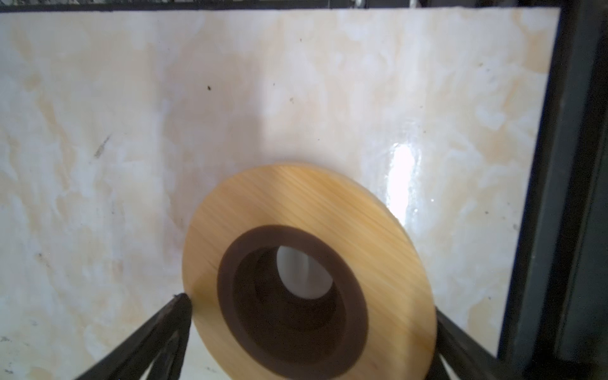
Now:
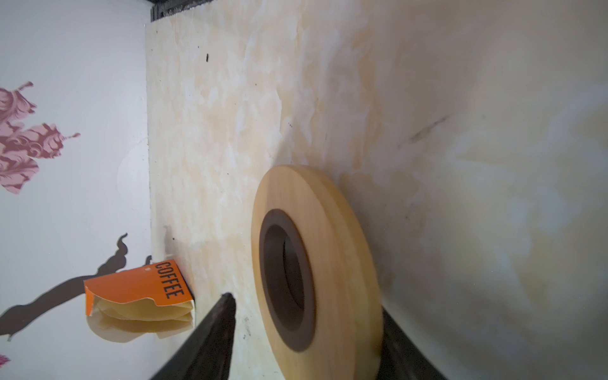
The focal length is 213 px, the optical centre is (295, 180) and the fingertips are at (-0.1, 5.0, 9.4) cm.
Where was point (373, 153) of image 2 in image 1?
[75, 173]
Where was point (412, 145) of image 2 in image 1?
[97, 160]
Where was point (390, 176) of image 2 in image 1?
[92, 187]
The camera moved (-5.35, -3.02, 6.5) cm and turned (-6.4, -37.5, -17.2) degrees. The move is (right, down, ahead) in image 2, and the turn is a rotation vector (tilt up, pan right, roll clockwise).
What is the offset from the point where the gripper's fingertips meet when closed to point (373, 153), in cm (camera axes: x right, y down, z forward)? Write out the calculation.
Same point in image 1: (75, 173)
Lens distortion: small
Without the rotation = (75, 173) rotated by (6.4, 37.5, 17.2) degrees = (271, 125)
Disparity in x = 271 - 373 = -102 px
Pixels from centre = 271 - 295 = -24 px
Depth = (focal length * move right - pixels from centre * move ahead) / disparity = (213 * (-5.35) - (-24) * 6.5) / (-102) = (-1139.55 - (-156)) / (-102) = -983.55 / (-102) = 9.6 cm
Right of the camera = (x - centre x) * depth / focal length = (373 - 295) * 9.6 / 213 = 3.5 cm
Down from the camera = (y - centre y) * depth / focal length = (153 - 180) * 9.6 / 213 = -1.2 cm
Offset = (right, down, depth) - fingertips = (3.5, -1.2, 9.6) - (-0.1, 5.0, 9.4) = (3.6, -6.2, 0.2) cm
Would closing now pinch that exact spot? no
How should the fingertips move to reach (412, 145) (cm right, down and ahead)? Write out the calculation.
Same point in image 1: (97, 160)
Lens distortion: small
Without the rotation = (97, 160) rotated by (6.4, 37.5, 17.2) degrees = (285, 118)
Disparity in x = 285 - 412 = -127 px
Pixels from centre = 285 - 295 = -10 px
Depth = (focal length * move right - pixels from centre * move ahead) / disparity = (213 * (-5.35) - (-10) * 6.5) / (-127) = (-1139.55 - (-65)) / (-127) = -1074.55 / (-127) = 8.5 cm
Right of the camera = (x - centre x) * depth / focal length = (412 - 295) * 8.5 / 213 = 4.7 cm
Down from the camera = (y - centre y) * depth / focal length = (145 - 180) * 8.5 / 213 = -1.4 cm
Offset = (right, down, depth) - fingertips = (4.7, -1.4, 8.5) - (-0.1, 5.0, 9.4) = (4.8, -6.4, -0.9) cm
Would closing now pinch that exact spot? no
